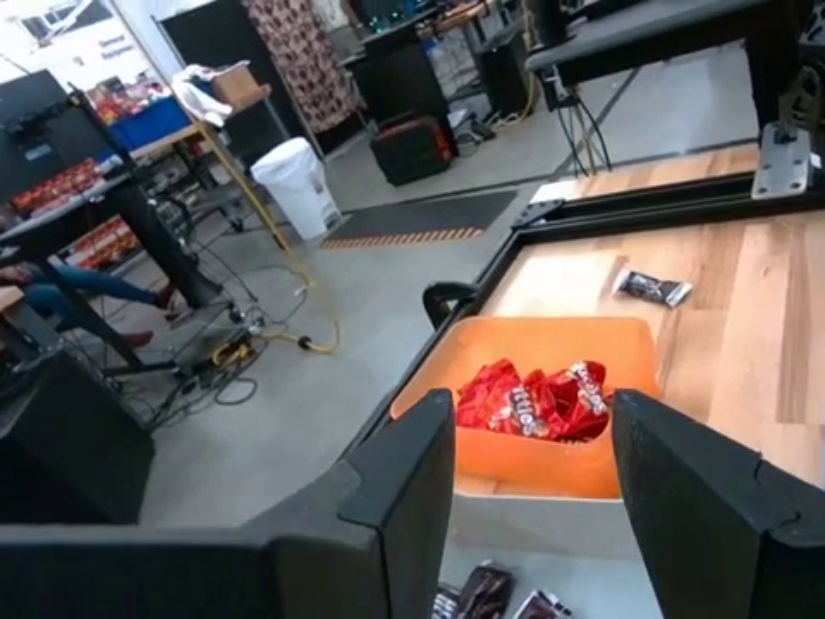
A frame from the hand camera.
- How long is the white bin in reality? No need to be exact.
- Roughly 0.6 m
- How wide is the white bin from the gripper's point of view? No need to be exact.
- Roughly 0.4 m
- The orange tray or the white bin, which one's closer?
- The orange tray
